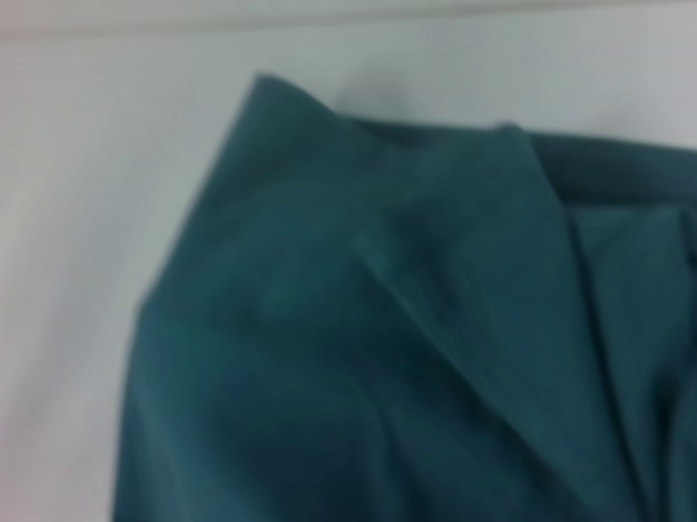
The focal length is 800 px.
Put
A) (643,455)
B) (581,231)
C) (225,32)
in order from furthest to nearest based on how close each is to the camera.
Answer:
(225,32) > (581,231) > (643,455)

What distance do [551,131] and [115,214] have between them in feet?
0.838

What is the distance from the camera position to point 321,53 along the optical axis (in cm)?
43.1

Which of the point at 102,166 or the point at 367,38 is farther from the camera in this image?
the point at 102,166

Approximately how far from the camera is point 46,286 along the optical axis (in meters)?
0.474

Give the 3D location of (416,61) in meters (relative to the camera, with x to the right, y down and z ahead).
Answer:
(0.034, -0.099, 0.396)

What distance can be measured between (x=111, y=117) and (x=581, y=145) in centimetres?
30.2

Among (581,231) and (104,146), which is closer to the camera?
(581,231)

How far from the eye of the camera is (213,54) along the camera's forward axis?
1.563 ft

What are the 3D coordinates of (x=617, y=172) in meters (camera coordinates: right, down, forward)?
(0.107, -0.035, 0.320)

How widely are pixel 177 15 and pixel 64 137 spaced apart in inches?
4.26

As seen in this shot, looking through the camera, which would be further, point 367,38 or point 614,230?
point 367,38

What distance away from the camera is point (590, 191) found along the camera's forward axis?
1.063ft

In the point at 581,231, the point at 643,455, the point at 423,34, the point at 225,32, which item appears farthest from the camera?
the point at 225,32

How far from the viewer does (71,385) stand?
43.1 centimetres

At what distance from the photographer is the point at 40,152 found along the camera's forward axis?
1.732 feet

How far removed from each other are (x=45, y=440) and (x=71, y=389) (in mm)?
29

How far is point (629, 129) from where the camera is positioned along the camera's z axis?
12.85 inches

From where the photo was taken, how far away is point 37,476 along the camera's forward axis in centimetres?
41.8

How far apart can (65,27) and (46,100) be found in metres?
0.061

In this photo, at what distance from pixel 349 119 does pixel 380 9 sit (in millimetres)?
66

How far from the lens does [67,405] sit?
427 millimetres

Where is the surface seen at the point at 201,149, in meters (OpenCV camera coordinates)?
(-0.083, -0.063, 0.451)
